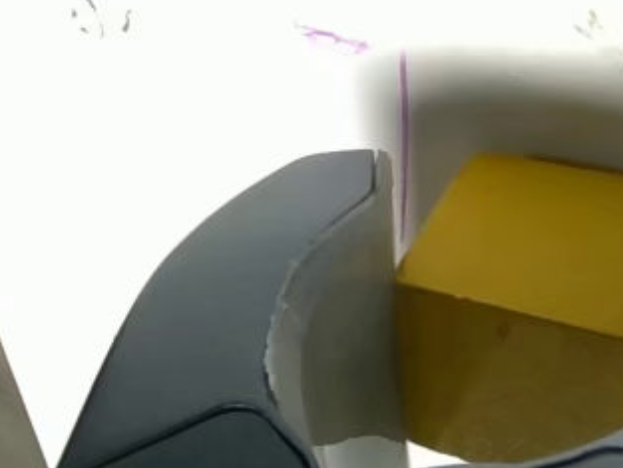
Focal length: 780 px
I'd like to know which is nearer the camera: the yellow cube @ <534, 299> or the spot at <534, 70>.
The yellow cube @ <534, 299>.
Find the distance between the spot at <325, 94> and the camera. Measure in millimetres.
163 millimetres.
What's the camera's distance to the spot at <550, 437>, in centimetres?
11.4 centimetres.
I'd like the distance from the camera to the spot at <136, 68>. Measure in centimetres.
18.8 centimetres.
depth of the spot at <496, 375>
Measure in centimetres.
11.4 centimetres.
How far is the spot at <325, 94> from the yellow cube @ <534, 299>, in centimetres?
7.3 centimetres.
